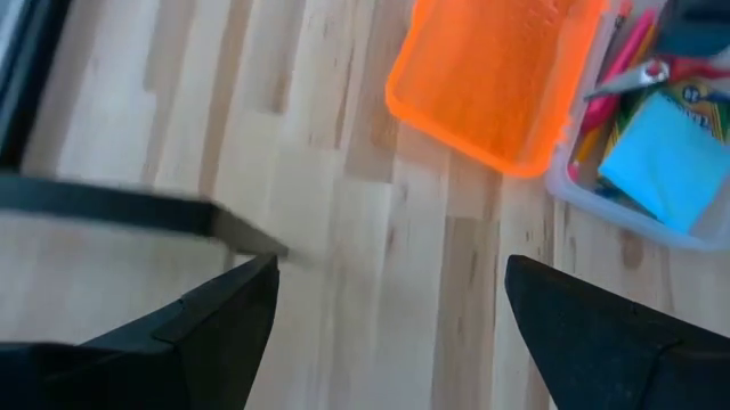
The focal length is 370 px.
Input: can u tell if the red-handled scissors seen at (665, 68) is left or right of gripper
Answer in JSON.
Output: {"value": "right"}
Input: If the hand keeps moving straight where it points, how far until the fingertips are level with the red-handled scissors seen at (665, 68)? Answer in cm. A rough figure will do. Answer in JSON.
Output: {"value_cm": 19}
